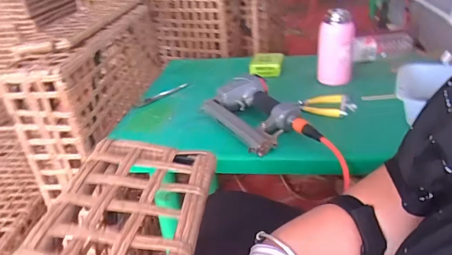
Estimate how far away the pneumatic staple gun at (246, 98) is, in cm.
78.0
